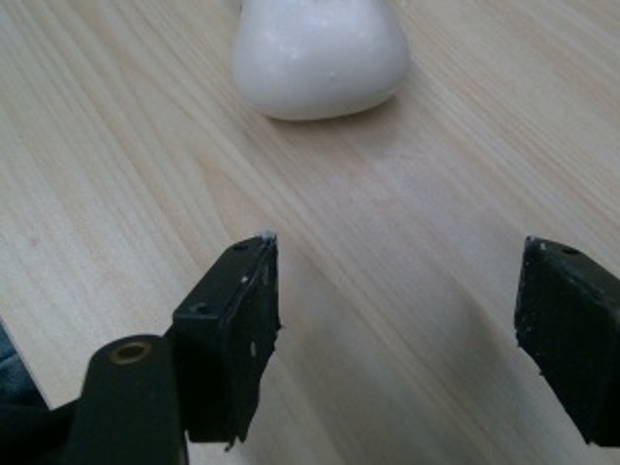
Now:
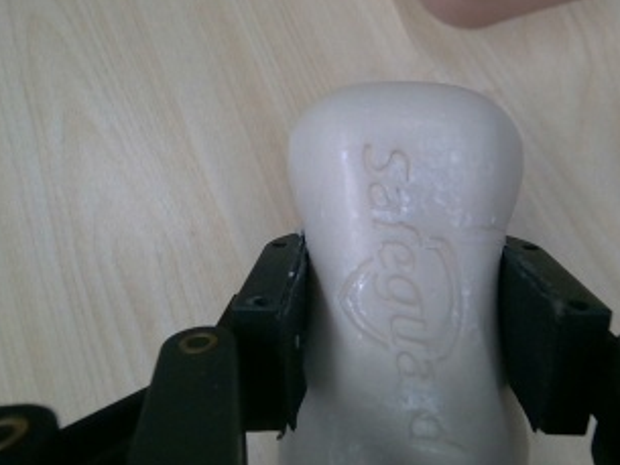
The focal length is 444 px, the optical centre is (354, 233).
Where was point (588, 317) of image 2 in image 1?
on the gripper
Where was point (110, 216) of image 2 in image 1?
out of view
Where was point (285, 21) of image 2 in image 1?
out of view
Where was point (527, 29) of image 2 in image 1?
out of view
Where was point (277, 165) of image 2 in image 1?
out of view
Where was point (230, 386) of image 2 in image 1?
on the gripper
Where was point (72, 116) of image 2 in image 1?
out of view
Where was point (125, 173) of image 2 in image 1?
out of view
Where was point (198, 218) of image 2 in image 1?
out of view
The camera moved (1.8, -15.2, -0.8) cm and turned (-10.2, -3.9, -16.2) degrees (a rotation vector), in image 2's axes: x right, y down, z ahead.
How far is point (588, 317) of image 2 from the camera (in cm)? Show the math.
In image 1: it moves with the camera, so can't triangulate
Depth: about 6.6 cm
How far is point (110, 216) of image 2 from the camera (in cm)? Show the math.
In image 1: out of view, so can't triangulate
Depth: about 15.5 cm
